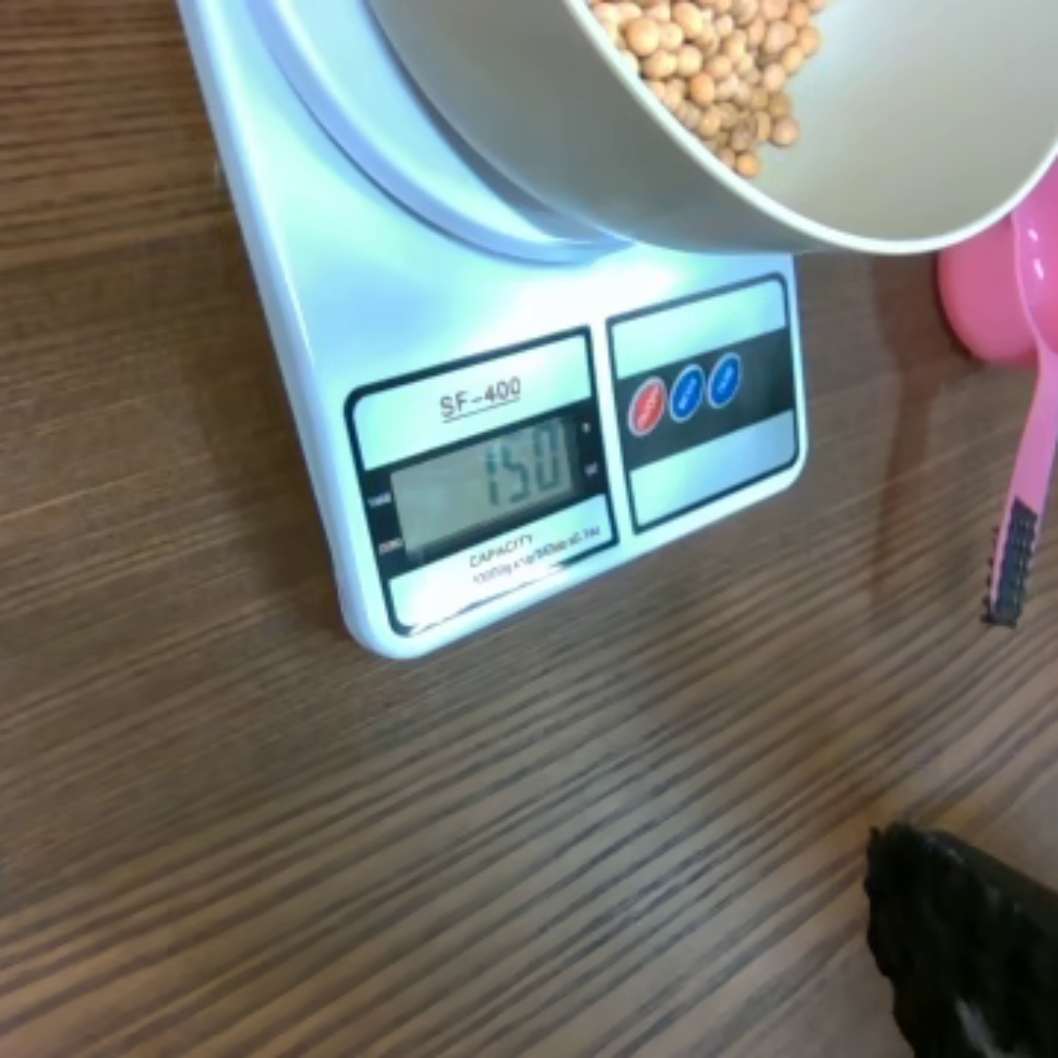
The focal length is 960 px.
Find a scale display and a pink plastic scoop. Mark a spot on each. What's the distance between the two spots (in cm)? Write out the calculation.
Scale display: at (504, 474), depth ~ 21.7 cm
Pink plastic scoop: at (1033, 280), depth ~ 33.1 cm
Difference across the image ~ 20.5 cm
Depth difference = 33.1 - 21.7 = 11.4 cm
Straight-line distance = sqrt(difference across the image**2 + depth difference**2) = sqrt(20.5**2 + 11.4**2) = 23.5 cm
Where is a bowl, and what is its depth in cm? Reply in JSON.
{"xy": [941, 83], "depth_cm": 20.2}
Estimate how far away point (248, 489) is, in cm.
20.5
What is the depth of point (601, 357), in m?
0.23
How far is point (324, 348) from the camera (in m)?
0.19
